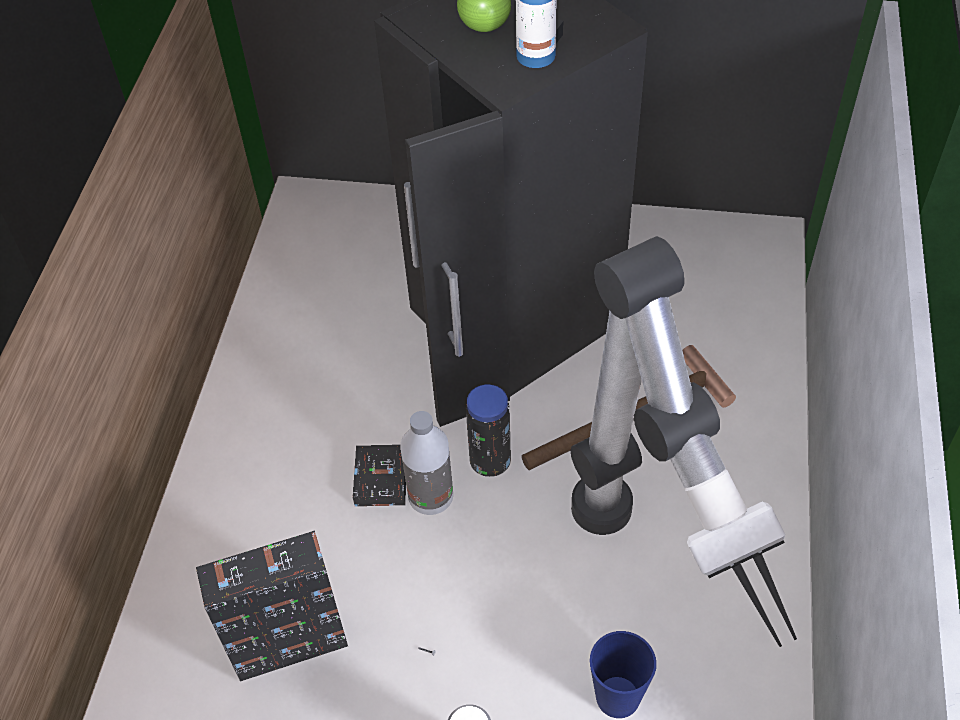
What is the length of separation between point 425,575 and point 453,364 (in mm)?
296

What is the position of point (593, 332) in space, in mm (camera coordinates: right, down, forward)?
(177, -43, 1869)

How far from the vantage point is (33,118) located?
2258mm

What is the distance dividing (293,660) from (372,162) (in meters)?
0.902

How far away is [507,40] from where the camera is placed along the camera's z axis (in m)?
1.465

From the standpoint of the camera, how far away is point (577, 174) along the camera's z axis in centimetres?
156.4

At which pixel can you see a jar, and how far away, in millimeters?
(488, 430), 1642 millimeters

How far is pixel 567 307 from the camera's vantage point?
176.8 cm

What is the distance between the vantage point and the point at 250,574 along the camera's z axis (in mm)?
1417

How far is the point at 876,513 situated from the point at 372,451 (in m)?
0.705

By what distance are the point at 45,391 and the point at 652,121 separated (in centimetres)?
101.6

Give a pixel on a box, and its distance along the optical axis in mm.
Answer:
(379,476), 1718 mm

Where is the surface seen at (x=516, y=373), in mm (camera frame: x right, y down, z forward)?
(55, 20, 1796)

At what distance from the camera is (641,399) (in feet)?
5.868

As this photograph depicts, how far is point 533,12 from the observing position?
1.369 meters

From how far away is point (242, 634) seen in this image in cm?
147.1

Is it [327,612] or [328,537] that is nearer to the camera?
[327,612]

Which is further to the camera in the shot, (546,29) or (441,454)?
(441,454)

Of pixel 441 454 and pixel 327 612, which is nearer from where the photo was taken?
pixel 327 612
